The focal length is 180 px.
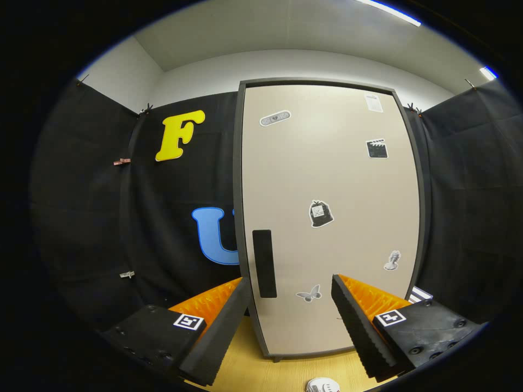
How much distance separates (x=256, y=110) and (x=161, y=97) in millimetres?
1159

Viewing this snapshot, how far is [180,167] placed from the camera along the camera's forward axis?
810 millimetres

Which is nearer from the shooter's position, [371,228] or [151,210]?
[371,228]

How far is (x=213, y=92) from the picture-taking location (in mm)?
913

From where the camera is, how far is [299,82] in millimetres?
314

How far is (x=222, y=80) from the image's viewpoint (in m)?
0.923

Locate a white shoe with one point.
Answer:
(324, 386)

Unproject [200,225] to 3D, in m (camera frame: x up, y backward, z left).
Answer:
(-0.150, -0.771, 0.282)

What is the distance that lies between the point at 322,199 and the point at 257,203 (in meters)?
0.110

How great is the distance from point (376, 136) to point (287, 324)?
0.477 meters

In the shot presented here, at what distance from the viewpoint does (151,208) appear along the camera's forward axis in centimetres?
79.7

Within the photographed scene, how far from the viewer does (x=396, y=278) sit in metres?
0.249

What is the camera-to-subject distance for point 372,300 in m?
0.077

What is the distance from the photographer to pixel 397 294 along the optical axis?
0.803 feet

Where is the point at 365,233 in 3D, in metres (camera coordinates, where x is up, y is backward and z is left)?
(-0.075, -0.269, -0.181)

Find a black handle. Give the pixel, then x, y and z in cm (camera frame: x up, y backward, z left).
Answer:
[264,263], at (-13.2, -28.7, -0.2)

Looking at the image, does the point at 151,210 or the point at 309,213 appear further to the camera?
the point at 151,210

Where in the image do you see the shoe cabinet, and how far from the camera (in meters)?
[328, 179], 0.286 meters

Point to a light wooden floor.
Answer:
(274, 375)

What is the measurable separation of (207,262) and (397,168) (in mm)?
825
